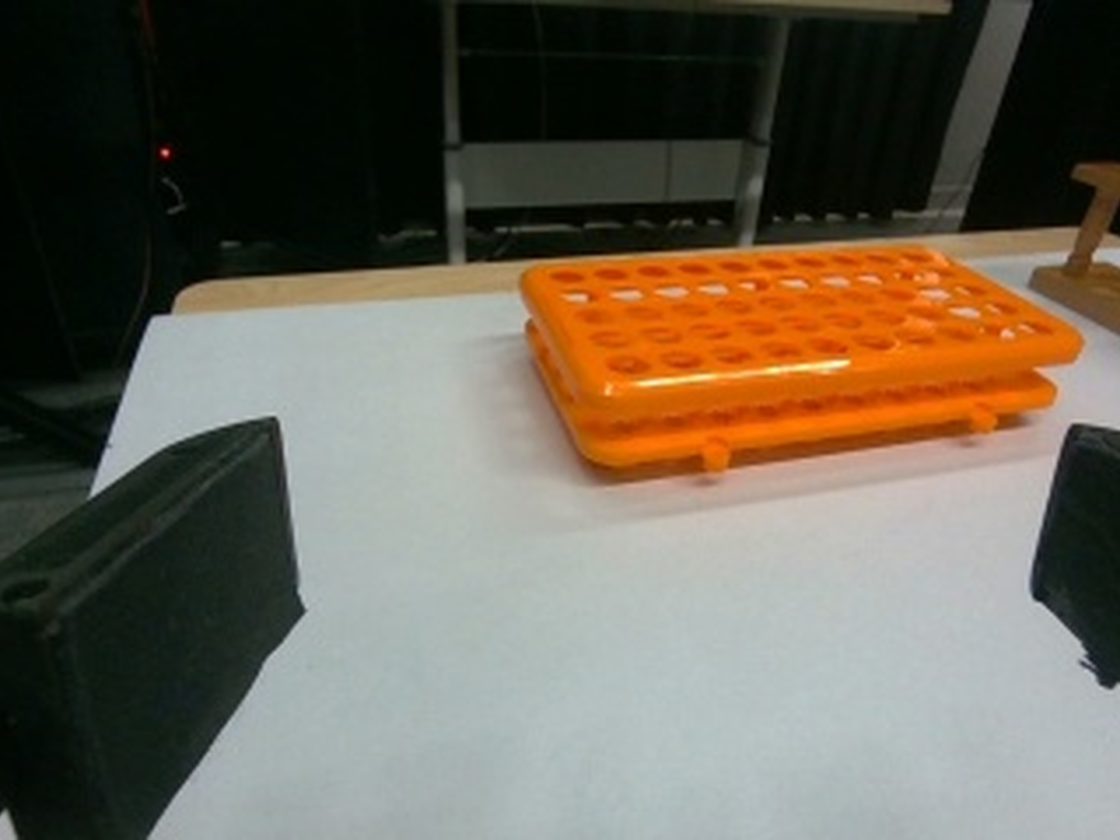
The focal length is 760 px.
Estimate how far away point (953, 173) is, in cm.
268.9
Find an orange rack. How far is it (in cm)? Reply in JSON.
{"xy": [789, 344], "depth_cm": 32.5}
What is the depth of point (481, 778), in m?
0.20
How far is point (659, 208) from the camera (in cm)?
237.5
